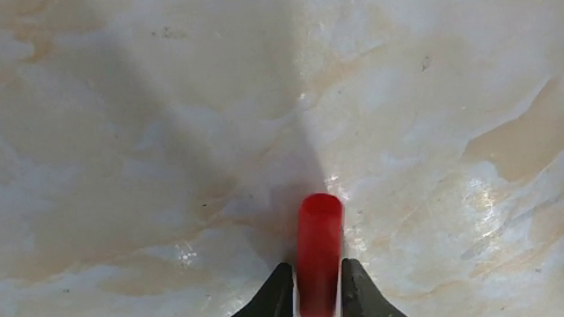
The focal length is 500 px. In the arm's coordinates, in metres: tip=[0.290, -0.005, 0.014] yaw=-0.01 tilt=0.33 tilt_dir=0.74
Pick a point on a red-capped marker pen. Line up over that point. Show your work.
Red-capped marker pen: at (321, 212)
Going straight down, the gripper lands at: (317, 272)
Offset right in the image: about 0.000 m
Offset up in the image: about 0.026 m
Image right, in the arm's axes = (cos(yaw), sin(yaw)) = (cos(-0.01), sin(-0.01)) = (1.000, -0.010)
Image up, in the arm's axes = (-sin(yaw), cos(yaw)) = (0.010, 1.000)
Move = offset right * image right + offset up * image up = 0.000 * (1.000, -0.010) + 0.026 * (0.010, 1.000) = (0.000, 0.026) m
New position = tip + move = (0.290, -0.005) + (0.000, 0.026) = (0.290, 0.021) m
Distance to move = sqrt(0.000^2 + 0.026^2) = 0.026 m
Already lined up (within 0.02 m)? 0.026 >= 0.02, so no
